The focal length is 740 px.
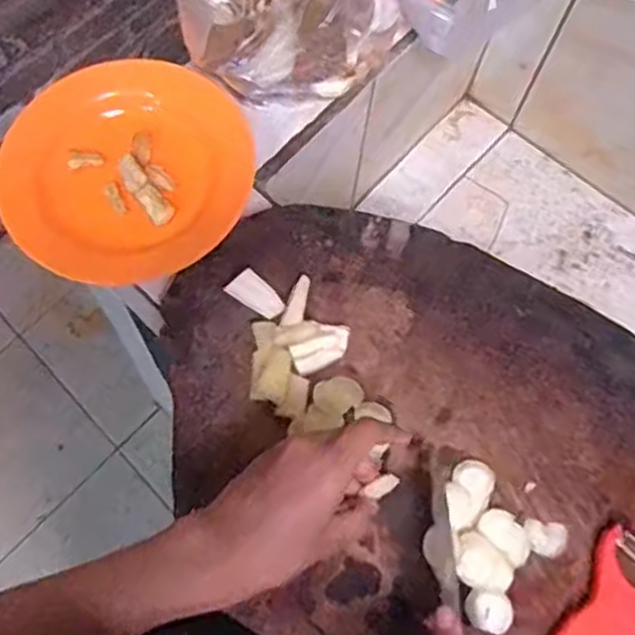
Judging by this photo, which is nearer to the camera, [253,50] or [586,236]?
[253,50]

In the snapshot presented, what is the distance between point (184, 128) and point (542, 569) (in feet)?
1.365

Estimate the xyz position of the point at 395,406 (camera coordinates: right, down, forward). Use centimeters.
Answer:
(5.1, 5.8, 54.3)

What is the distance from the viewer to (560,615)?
0.505m

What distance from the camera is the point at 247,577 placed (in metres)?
0.402

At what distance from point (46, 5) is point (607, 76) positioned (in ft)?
2.709

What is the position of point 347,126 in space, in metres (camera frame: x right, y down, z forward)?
(0.027, -0.185, 0.700)

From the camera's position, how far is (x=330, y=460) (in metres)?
0.422

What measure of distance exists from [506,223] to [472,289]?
0.379 metres

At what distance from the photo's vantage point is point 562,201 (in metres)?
0.944

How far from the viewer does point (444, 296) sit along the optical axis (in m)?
0.581

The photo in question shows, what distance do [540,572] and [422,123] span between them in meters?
0.575

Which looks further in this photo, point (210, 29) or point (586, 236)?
point (586, 236)

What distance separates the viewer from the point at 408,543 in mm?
518

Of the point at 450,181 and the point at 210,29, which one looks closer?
the point at 210,29

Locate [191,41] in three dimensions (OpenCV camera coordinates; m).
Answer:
(-0.103, -0.225, 0.569)

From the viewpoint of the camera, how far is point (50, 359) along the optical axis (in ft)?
4.429

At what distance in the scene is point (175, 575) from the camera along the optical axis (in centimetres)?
39.4

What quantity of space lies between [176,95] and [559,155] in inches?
21.28

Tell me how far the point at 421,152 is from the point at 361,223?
39.6 centimetres

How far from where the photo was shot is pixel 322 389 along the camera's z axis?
0.536m
